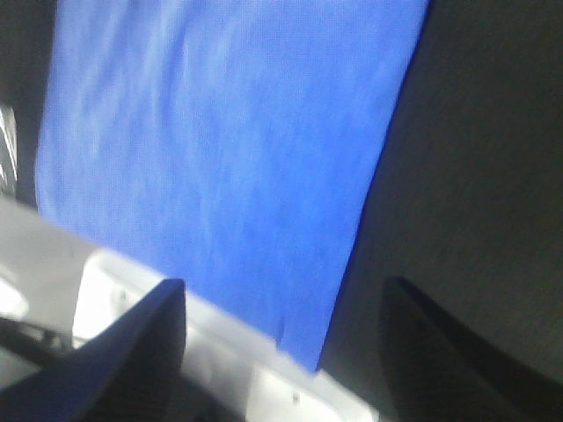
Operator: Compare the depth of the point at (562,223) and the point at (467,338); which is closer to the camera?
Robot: point at (467,338)
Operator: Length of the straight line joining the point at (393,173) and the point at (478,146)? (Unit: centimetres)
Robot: 5.3
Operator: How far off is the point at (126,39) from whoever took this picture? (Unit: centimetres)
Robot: 33.5
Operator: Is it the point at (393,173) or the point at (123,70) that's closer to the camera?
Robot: point at (393,173)
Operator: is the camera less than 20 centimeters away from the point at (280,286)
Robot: No
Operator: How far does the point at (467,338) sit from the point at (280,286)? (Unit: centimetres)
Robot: 25.6
